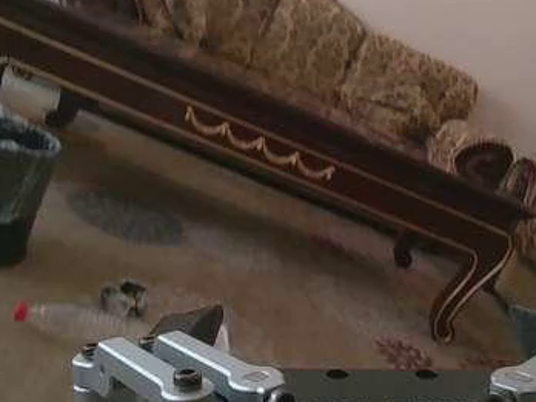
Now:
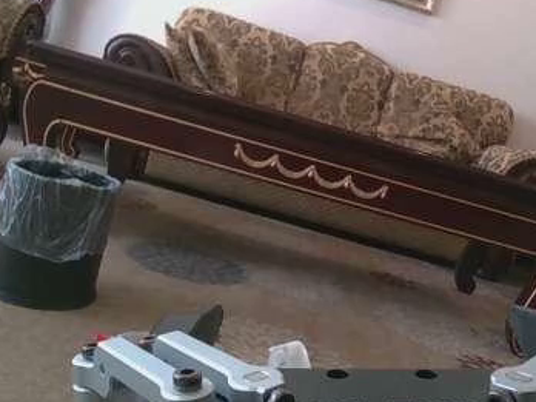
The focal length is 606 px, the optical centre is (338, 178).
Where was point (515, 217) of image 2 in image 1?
[454, 213]
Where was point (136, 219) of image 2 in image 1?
[82, 161]
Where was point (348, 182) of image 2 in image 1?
[296, 159]
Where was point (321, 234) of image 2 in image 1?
[270, 190]
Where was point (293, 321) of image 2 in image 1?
[224, 291]
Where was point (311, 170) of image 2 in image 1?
[261, 142]
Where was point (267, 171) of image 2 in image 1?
[216, 138]
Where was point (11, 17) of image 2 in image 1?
out of view
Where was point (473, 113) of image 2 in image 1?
[438, 85]
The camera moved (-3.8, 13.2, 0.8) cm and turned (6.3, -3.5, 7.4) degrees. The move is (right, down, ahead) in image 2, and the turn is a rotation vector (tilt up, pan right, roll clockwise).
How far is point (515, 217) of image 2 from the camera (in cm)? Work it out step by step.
In image 1: (454, 213)
Lens distortion: small
Corrected for the turn = (454, 213) rotated by (-6.3, 3.5, -7.4) degrees = (502, 263)
Shift in y = 263 - 217 = 46 px
Pixels from centre = 263 - 178 = 85 px
Depth = (focal length × move down - pixels from centre × move ahead) / shift = (606 × 13.2 - 85 × 0.8) / 46 = (7999.2 - 68) / 46 = 7931.2 / 46 = 172.4 cm
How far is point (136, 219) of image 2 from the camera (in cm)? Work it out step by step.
In image 1: (82, 161)
Lens distortion: small
Corrected for the turn = (82, 161) rotated by (-6.3, 3.5, -7.4) degrees = (127, 257)
Shift in y = 257 - 219 = 38 px
Pixels from centre = 257 - 178 = 79 px
Depth = (focal length × move down - pixels from centre × move ahead) / shift = (606 × 13.2 - 79 × 0.8) / 38 = (7999.2 - 63.2) / 38 = 7936 / 38 = 208.8 cm
